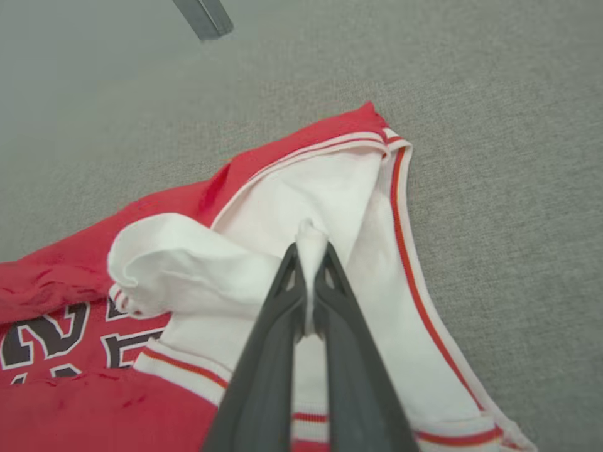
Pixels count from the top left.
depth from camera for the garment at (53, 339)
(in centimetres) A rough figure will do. ~20 centimetres
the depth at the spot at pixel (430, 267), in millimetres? ~147 millimetres
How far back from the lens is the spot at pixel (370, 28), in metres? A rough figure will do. ~0.24 metres
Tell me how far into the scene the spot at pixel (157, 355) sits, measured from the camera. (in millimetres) ~155 millimetres
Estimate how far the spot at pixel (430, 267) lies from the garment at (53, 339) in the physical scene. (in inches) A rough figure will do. ~9 inches
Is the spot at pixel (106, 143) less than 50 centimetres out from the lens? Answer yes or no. yes
